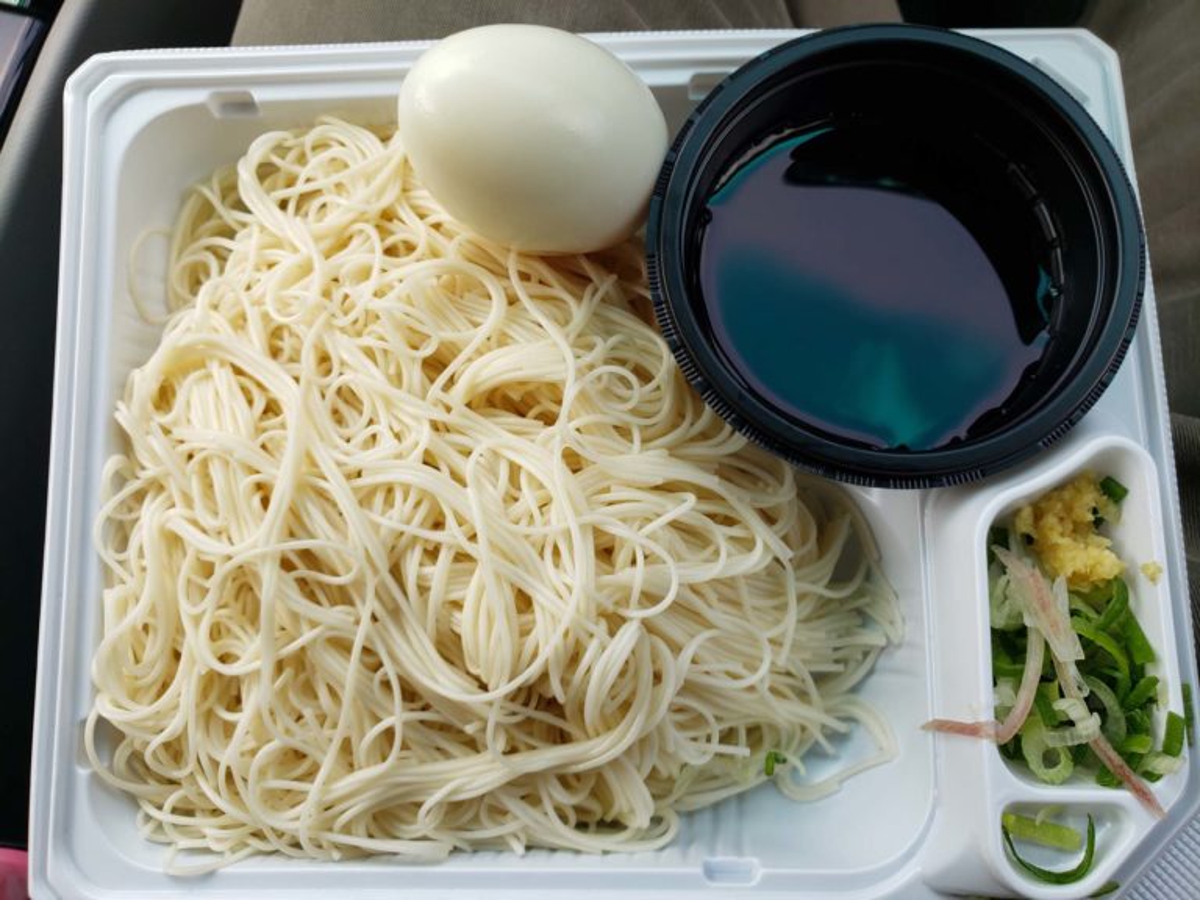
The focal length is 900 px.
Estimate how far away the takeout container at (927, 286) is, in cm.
20.9
